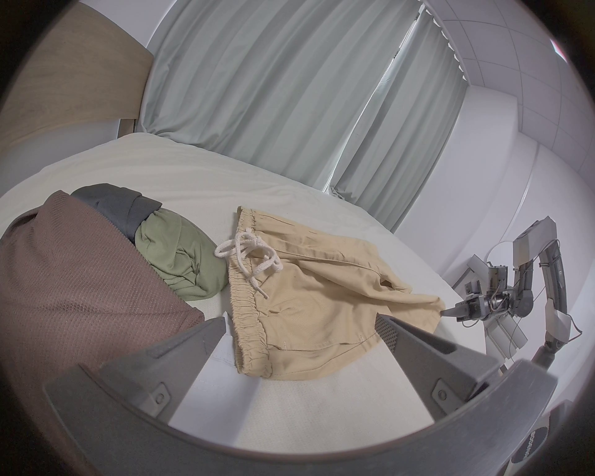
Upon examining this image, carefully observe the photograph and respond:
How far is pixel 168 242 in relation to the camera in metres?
0.15

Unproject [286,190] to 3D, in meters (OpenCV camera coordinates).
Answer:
(-0.052, -0.234, 0.762)

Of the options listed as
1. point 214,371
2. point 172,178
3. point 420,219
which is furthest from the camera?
point 420,219

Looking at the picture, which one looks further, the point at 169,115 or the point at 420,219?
the point at 420,219

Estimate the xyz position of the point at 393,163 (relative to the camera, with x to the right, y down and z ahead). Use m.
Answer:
(0.983, -0.768, 1.401)

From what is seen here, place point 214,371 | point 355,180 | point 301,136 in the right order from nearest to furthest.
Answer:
point 214,371, point 301,136, point 355,180

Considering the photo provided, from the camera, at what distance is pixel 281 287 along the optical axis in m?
0.21

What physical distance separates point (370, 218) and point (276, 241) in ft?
4.30

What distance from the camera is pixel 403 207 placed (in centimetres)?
179.4

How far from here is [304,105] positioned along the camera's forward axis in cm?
87.7

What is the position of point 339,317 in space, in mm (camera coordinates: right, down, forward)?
(63, 118, 221)

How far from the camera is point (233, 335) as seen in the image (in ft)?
0.43

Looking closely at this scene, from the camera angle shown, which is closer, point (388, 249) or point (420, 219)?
point (388, 249)

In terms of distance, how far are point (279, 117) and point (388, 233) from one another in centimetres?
112.8

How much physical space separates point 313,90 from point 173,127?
0.91m

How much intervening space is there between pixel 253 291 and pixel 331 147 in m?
1.26

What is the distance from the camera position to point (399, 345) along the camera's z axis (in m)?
0.06

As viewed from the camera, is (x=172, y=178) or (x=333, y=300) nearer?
(x=333, y=300)

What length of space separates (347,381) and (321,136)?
1296 mm

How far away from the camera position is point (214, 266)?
0.17 metres

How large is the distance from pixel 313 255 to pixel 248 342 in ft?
0.47

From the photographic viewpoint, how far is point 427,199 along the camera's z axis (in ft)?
5.51

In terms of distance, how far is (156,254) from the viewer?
13.8cm
